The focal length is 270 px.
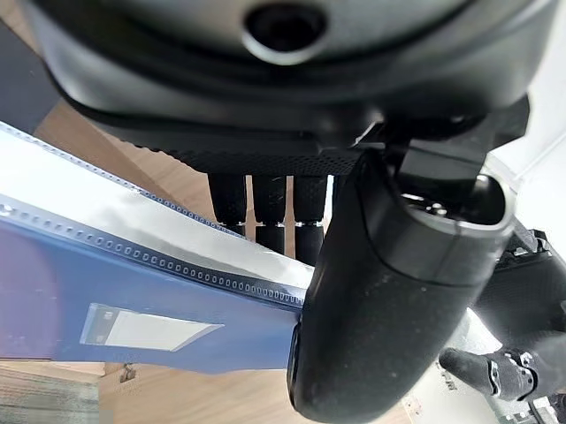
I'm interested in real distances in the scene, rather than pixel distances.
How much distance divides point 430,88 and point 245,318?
0.094m

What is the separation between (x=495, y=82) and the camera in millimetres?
46

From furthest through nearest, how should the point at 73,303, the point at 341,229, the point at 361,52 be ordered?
the point at 73,303
the point at 341,229
the point at 361,52

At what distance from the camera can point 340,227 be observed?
6.5 centimetres

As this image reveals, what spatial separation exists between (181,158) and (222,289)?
46mm

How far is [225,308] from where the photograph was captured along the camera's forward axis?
0.098 m

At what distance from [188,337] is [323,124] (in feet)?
0.331

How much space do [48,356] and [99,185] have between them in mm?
72

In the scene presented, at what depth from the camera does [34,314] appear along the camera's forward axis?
86mm

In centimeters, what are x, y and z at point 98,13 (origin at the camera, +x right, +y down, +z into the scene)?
(-3.0, -3.2, 4.0)

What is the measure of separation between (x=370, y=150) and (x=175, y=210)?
0.073 metres

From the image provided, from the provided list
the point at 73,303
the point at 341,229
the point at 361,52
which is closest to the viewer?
the point at 361,52

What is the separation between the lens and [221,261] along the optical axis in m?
0.098

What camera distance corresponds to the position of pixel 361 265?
6.1 cm

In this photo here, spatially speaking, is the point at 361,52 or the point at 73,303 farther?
the point at 73,303

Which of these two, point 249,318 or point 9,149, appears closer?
point 9,149

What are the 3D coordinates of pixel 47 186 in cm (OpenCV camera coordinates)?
(-7.0, -1.0, 7.5)

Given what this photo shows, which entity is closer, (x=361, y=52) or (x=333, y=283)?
(x=361, y=52)

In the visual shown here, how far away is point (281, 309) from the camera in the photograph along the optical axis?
10.2 centimetres

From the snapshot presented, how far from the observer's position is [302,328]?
0.088m

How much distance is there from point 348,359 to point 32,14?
9.5 cm

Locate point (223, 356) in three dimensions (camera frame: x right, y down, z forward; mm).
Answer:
(-35, 65, 128)

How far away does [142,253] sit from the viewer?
3.24 inches
